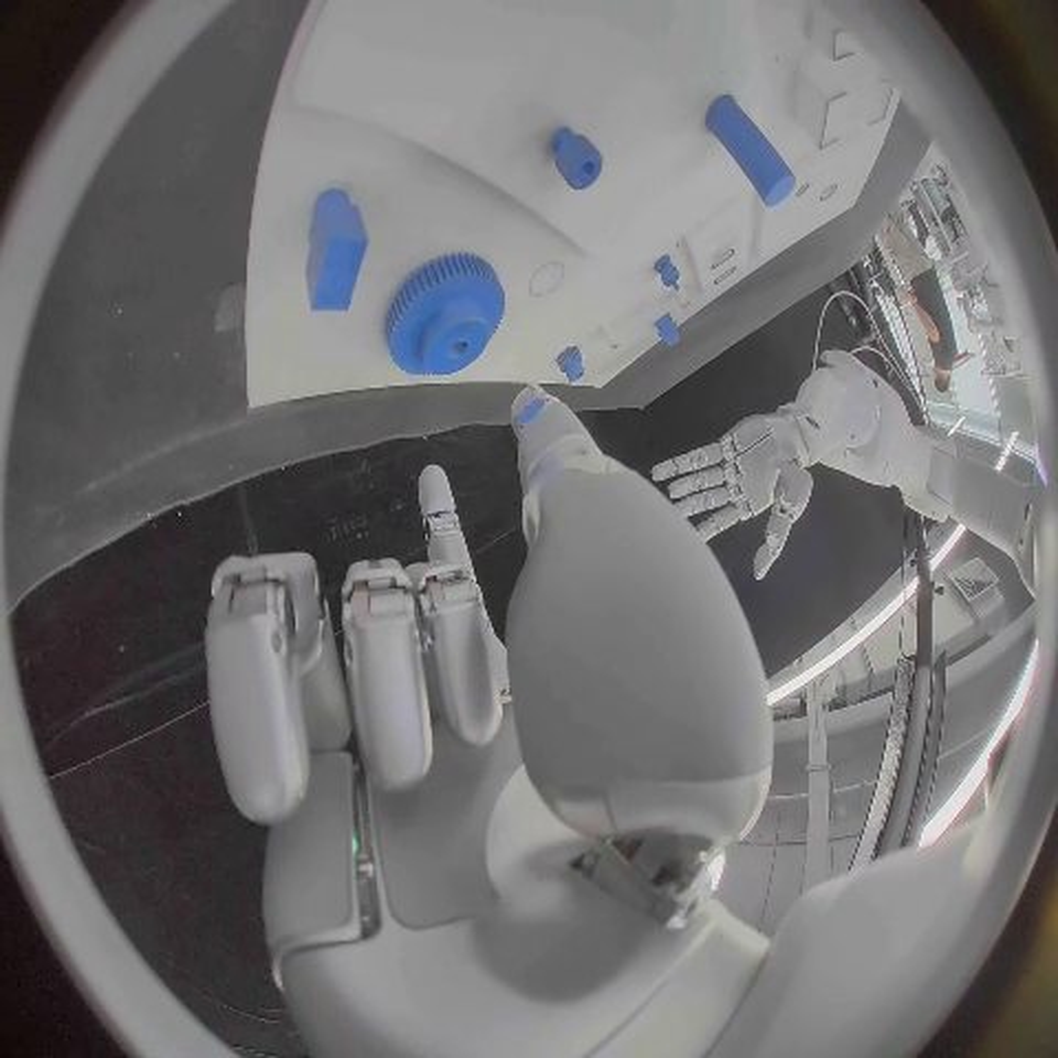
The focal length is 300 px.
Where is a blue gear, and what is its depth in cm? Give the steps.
Position in the image: (441, 318)
Edge pixels: (445, 256), (445, 373)
Size in the image = 373 − 256 = 117 px
Actual size ≈ 4.7 cm
Depth = focal length × actual size ÷ size in the image = 300 × 4.7 ÷ 117 = 12.1 cm
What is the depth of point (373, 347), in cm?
13.0
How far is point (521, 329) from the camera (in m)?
0.185
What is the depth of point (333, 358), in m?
0.119
